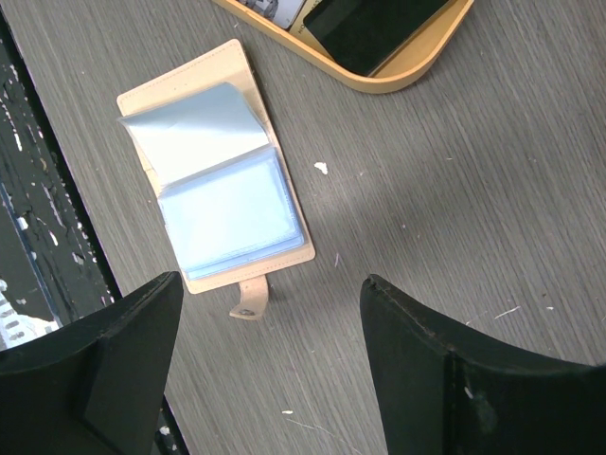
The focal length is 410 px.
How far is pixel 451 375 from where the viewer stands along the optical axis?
75 mm

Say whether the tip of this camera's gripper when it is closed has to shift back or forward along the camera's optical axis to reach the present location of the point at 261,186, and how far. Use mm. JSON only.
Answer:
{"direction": "forward", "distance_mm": 133}

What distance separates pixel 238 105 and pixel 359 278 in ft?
0.47

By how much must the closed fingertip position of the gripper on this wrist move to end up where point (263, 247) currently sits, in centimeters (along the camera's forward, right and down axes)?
(13.7, -1.5, -0.6)

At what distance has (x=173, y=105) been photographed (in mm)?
280

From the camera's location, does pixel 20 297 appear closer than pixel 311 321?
No

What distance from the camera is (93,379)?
7.6 cm

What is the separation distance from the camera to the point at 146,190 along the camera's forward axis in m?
0.31

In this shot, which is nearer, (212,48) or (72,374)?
(72,374)

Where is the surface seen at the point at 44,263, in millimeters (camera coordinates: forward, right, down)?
(336, -223, 31)

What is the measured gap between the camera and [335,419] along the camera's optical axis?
0.30 m

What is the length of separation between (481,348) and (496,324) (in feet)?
0.71

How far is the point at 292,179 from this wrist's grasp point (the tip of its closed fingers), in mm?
150

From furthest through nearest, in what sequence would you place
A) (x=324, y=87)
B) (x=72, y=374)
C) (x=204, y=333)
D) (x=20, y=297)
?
(x=20, y=297) → (x=204, y=333) → (x=324, y=87) → (x=72, y=374)

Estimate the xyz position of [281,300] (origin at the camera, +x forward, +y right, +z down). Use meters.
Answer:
(0.300, -0.016, 0.054)

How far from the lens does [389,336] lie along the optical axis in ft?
0.37

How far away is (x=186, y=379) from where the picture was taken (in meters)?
0.32

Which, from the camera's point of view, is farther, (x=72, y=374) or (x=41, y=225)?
(x=41, y=225)

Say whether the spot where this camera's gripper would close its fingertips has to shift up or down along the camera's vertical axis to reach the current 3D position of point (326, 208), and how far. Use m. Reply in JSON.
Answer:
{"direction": "up", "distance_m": 0.033}

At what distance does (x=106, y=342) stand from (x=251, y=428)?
269 mm

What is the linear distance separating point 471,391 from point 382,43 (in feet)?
0.76

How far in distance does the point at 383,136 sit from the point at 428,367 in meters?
0.21

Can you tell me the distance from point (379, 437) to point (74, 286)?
27.1 centimetres

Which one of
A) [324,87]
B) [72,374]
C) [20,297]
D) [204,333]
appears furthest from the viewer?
[20,297]

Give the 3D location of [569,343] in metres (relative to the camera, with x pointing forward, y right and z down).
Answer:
(0.266, 0.167, 0.073)

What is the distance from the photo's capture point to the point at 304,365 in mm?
301

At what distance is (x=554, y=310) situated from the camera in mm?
265
